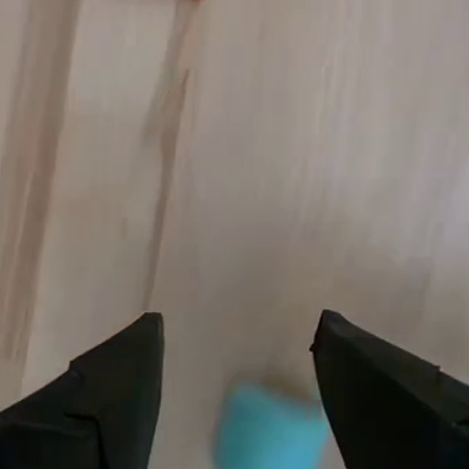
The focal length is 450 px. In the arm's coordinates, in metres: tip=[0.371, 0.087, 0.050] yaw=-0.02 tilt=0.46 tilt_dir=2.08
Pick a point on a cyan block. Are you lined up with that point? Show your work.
Cyan block: at (267, 437)
Spot straight below the gripper: (268, 309)
Offset right in the image ~ 0.002 m
Offset up in the image ~ -0.039 m
Image right, in the arm's axes = (cos(yaw), sin(yaw)) = (cos(-0.02), sin(-0.02)) = (1.000, -0.020)
Image up, in the arm's axes = (-sin(yaw), cos(yaw)) = (0.020, 1.000)
Move = offset right * image right + offset up * image up = 0.002 * (1.000, -0.020) + (-0.039) * (0.020, 1.000) = (0.001, -0.039) m
Target = tip + move = (0.371, 0.087) + (0.001, -0.039) = (0.372, 0.048) m
Distance to move = sqrt(0.001**2 + (-0.039)**2) = 0.039 m
Lined up (within 0.02 m)? 0.039 >= 0.02, so no
